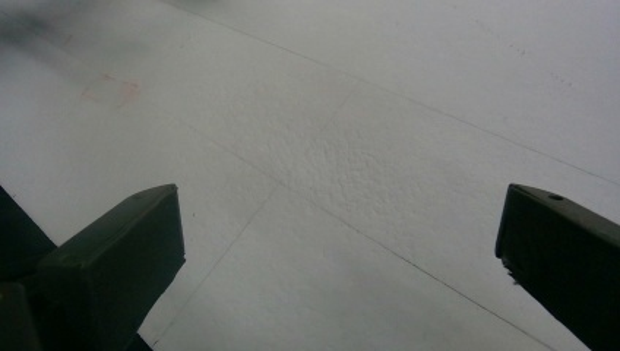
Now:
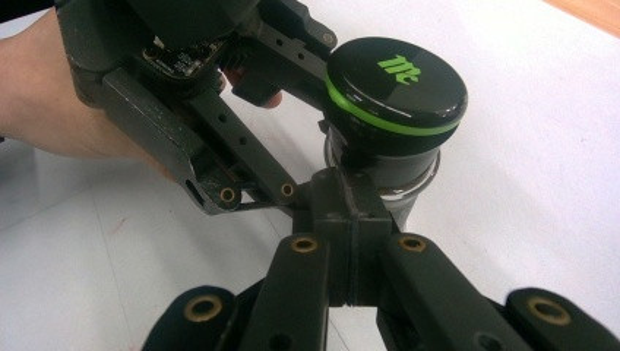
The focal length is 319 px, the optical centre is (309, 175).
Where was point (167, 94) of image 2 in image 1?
out of view
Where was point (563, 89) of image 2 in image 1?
out of view
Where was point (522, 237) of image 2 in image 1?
out of view
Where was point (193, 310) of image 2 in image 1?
on the gripper
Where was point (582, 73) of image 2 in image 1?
out of view
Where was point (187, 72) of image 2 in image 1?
out of view
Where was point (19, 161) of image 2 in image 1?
out of view
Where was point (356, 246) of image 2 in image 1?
out of view
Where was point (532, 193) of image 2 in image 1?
out of view
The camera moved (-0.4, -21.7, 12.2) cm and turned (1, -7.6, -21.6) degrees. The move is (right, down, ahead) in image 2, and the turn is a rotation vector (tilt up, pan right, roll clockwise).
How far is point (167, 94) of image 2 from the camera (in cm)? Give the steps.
Same point in image 1: out of view, so can't triangulate
Depth ≈ 10.1 cm
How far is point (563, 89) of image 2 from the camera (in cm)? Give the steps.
Same point in image 1: out of view, so can't triangulate
Depth ≈ 22.2 cm
